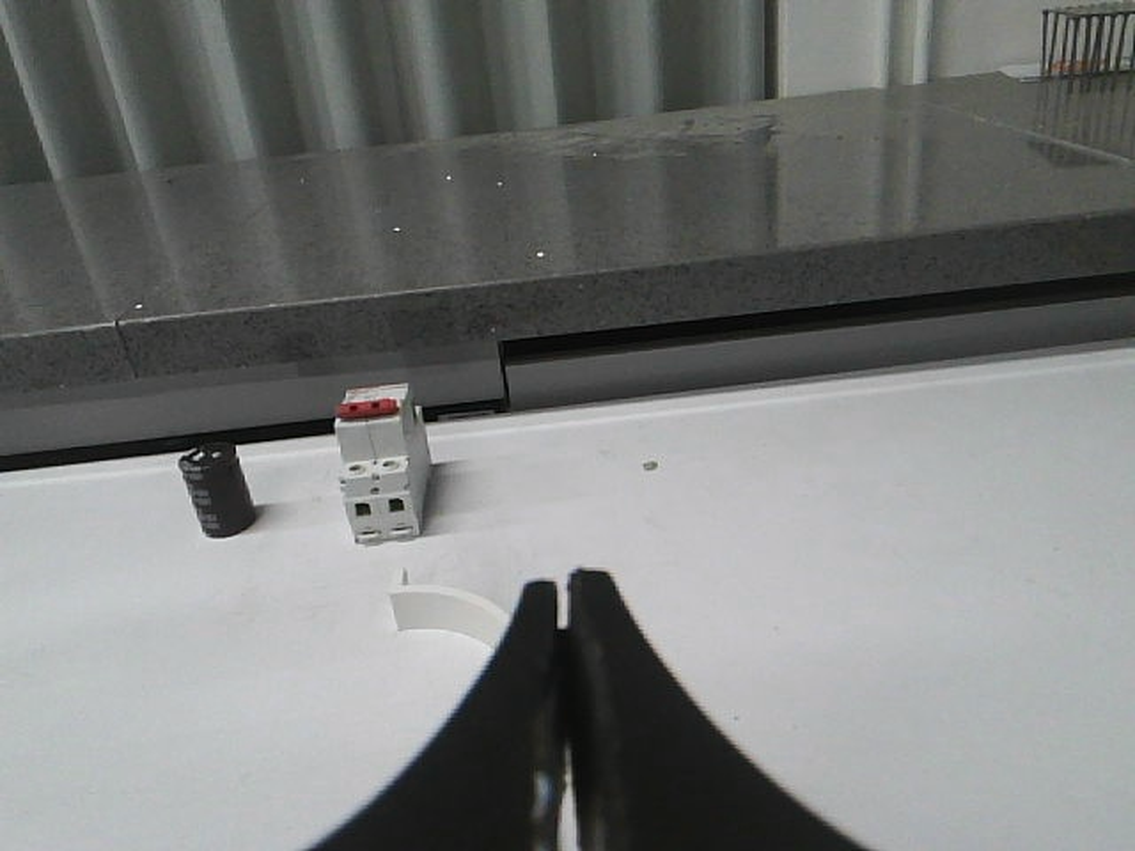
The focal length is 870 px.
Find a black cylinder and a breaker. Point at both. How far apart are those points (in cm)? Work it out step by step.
Black cylinder: pixel (210, 468), depth ~ 47.5 cm
Breaker: pixel (380, 426), depth ~ 45.5 cm
Offset in the image plane ~ 9.9 cm
Depth offset = 47.5 - 45.5 = 2.0 cm
Distance = sqrt(offset in the image plane**2 + depth offset**2) = sqrt(9.9**2 + 2.0**2) = 10.1 cm
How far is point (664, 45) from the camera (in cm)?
99.4
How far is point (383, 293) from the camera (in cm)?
54.3
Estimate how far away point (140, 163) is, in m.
1.107
